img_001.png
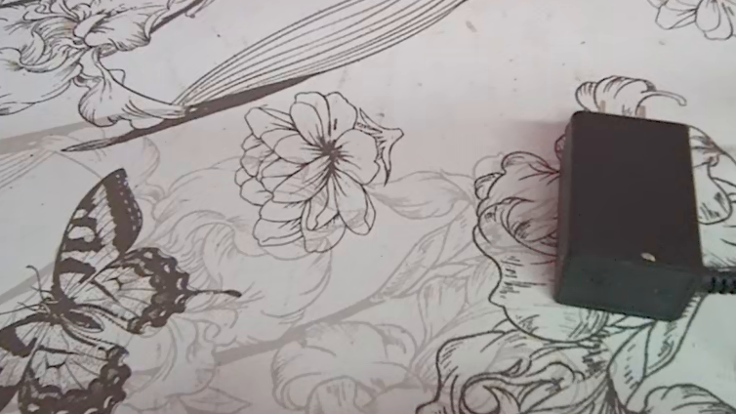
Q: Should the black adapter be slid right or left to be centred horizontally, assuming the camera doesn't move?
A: left
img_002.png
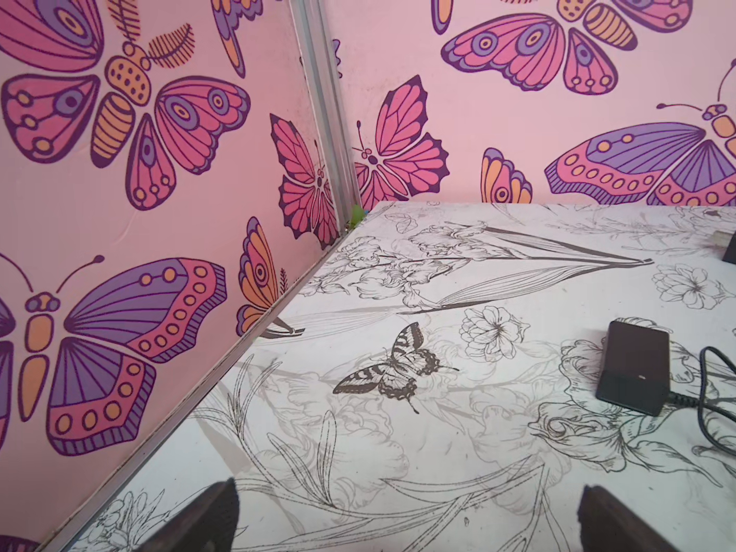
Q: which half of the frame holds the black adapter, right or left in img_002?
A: right
